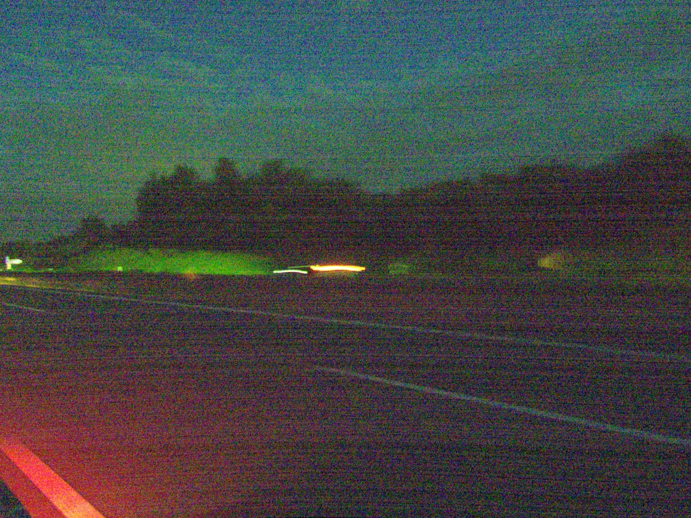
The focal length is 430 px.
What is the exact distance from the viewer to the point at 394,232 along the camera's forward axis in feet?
133

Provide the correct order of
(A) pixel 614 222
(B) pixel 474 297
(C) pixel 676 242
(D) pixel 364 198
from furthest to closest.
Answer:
(D) pixel 364 198, (A) pixel 614 222, (C) pixel 676 242, (B) pixel 474 297

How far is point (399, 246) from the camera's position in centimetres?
4085

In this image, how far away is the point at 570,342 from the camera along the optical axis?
7.38 metres

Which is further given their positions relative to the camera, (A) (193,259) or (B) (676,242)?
(A) (193,259)

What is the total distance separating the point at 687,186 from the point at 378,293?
2435 centimetres

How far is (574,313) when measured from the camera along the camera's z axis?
8.48 metres

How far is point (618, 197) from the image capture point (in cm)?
3172

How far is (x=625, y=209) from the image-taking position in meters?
31.2

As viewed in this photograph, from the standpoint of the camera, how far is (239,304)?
575 inches

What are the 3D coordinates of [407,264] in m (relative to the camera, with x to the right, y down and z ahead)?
(5.18, 0.43, 37.00)

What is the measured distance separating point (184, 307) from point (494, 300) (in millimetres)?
9776

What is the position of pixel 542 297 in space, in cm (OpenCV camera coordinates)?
(392, 75, 885)

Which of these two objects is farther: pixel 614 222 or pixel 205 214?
pixel 205 214

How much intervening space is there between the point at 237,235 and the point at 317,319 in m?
50.4

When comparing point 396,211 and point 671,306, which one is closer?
point 671,306

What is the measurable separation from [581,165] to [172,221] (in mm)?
48832

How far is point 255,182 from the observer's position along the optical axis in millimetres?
52079

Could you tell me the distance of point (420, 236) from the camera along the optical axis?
131ft

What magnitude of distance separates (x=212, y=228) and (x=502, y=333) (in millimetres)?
51196

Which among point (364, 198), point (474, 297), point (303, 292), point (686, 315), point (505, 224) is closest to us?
point (686, 315)

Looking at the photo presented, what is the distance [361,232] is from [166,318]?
31749 millimetres

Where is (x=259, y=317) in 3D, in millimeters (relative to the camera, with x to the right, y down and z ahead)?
(-2272, 1502, 11214)
